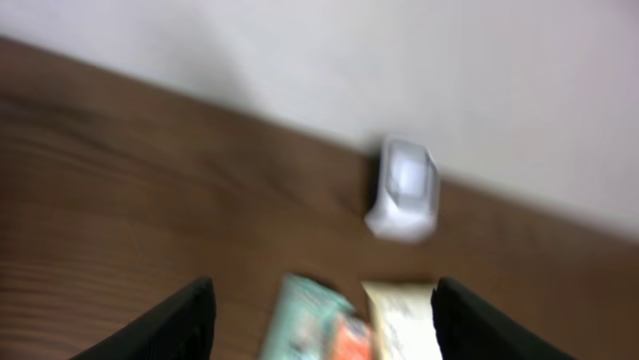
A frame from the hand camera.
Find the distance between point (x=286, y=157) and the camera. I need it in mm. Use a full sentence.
The depth of point (x=286, y=157) is 493 mm.
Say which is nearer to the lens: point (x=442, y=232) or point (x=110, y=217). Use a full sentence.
Comparing point (x=442, y=232) and point (x=110, y=217), the smaller distance from the camera belongs to point (x=110, y=217).
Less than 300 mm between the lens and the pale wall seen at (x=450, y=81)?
no
